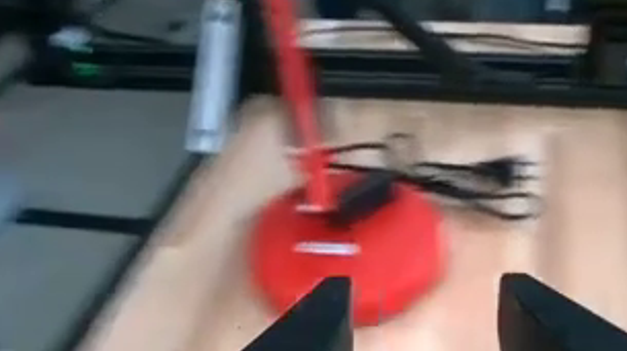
<question>How much more distant than the surface at (103, 317) is the surface at (218, 37)?
[1] 4.9 centimeters
[2] 9.1 centimeters
[3] 16.8 centimeters
[4] 2.6 centimeters</question>
<answer>3</answer>
<question>Give me the depth of the surface at (120, 50).
[1] 137.8 centimeters
[2] 238.3 centimeters
[3] 46.1 centimeters
[4] 79.7 centimeters</question>
<answer>4</answer>
<question>What is the distance between the camera and the surface at (346, 130)?
[1] 64.5 centimeters
[2] 13.5 centimeters
[3] 6.1 centimeters
[4] 29.5 centimeters</question>
<answer>1</answer>
